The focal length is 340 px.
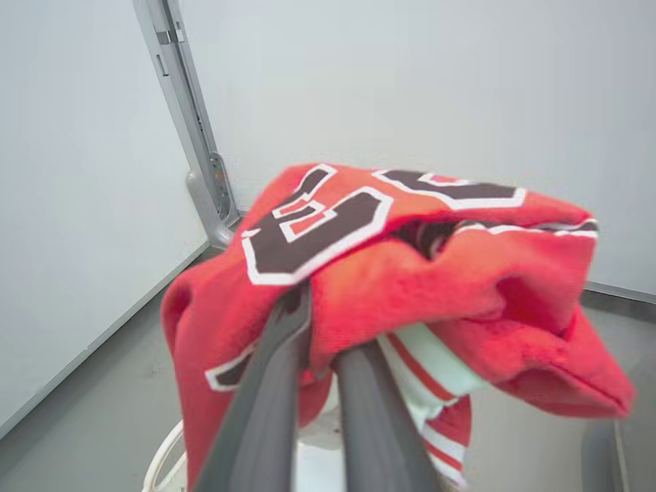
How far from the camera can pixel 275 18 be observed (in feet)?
1.782

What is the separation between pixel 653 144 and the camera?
1.483ft

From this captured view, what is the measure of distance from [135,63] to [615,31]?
0.664 metres

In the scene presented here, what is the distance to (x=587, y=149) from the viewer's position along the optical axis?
1.597 feet

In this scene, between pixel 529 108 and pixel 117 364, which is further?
pixel 117 364

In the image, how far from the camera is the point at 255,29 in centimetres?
56.6

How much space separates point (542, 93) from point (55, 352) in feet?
2.683

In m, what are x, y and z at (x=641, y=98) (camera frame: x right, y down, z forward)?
(0.395, -0.187, 0.429)

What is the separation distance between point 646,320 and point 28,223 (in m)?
1.013

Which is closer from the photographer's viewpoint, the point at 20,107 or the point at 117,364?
the point at 20,107

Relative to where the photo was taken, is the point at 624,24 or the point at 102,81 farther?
the point at 102,81

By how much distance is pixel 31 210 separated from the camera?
1.398ft

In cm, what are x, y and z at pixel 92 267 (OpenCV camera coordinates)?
(-38.7, 3.6, 52.4)

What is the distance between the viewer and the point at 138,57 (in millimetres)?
517

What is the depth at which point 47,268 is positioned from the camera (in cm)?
46.0

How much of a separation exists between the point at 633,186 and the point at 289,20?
1.883ft

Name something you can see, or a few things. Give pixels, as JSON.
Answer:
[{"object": "cloth", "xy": [415, 260]}]

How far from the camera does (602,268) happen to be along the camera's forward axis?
57.7cm
